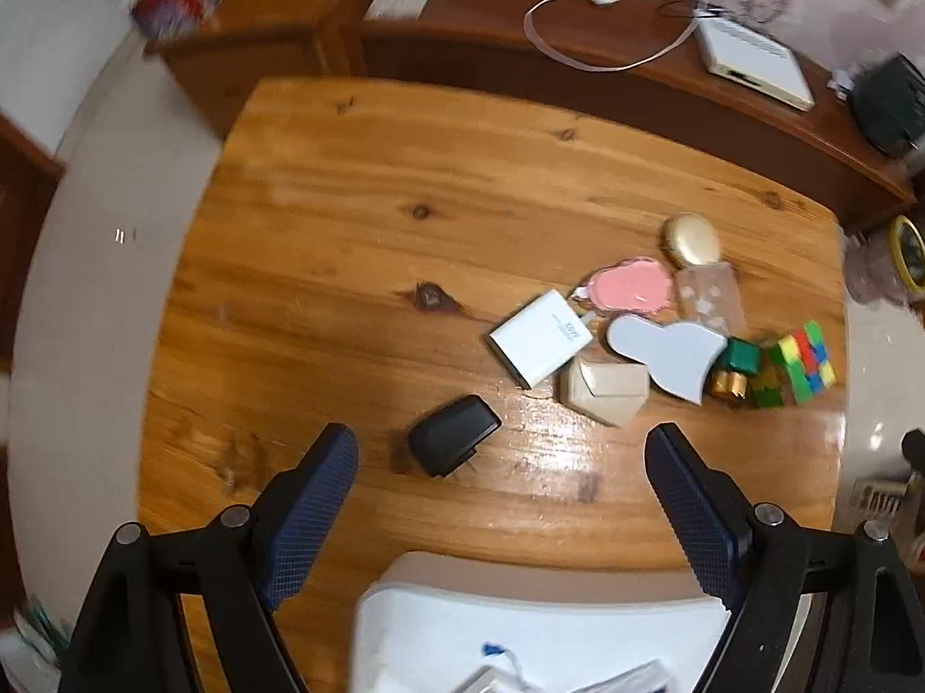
Please compare the wooden table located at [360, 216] and the black charger and say which is nearer to the camera.
black charger
I'd like to know the width of the white box located at [541, 336]. Use centimetres.
5.7
The black charger — how long is it in centimetres?
5.8
camera to the beige box located at [606, 390] distance pls
Use centimetres.
26.2
